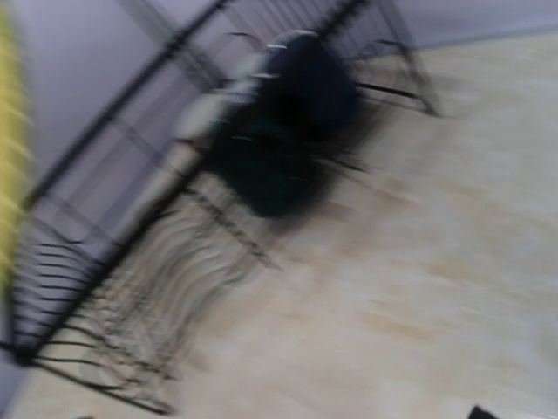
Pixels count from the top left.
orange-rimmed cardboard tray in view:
no
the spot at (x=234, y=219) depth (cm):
51
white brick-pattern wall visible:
no
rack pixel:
(x=130, y=288)
